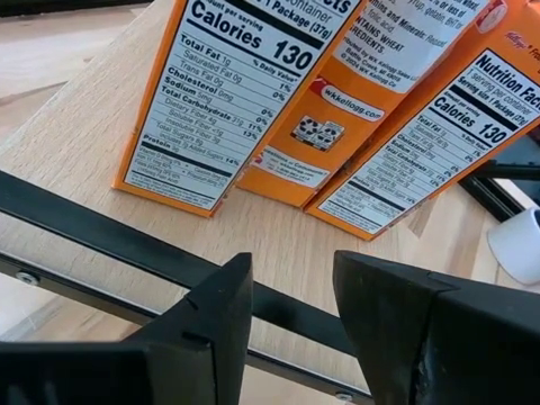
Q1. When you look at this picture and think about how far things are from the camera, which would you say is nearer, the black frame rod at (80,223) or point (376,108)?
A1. the black frame rod at (80,223)

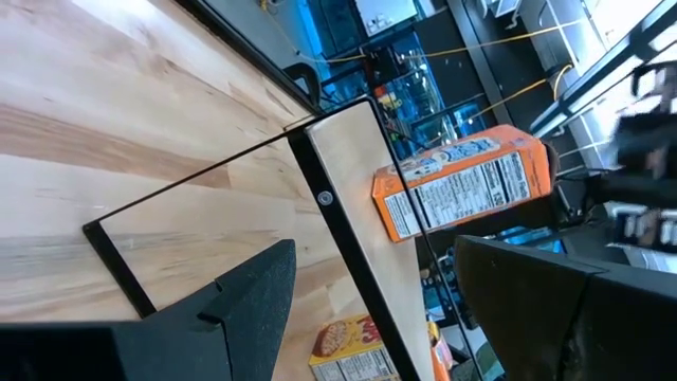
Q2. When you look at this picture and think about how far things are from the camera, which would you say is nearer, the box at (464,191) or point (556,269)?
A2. point (556,269)

